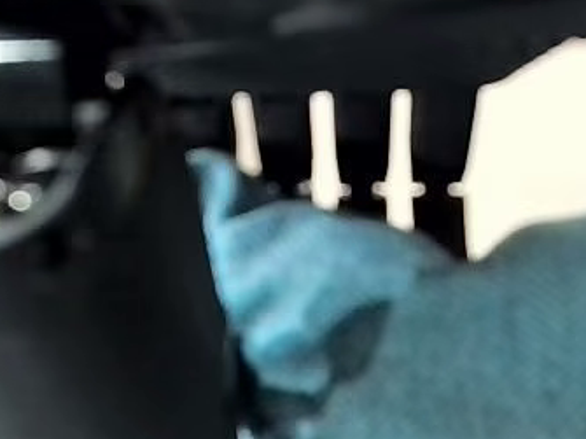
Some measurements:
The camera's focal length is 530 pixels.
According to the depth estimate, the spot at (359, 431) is 11.3 cm from the camera.
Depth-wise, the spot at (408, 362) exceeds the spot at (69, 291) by 4.6 cm.
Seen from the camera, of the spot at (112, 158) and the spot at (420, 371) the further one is the spot at (420, 371).
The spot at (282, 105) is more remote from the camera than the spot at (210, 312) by 2.1 cm.
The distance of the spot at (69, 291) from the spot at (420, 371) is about 7.7 cm.
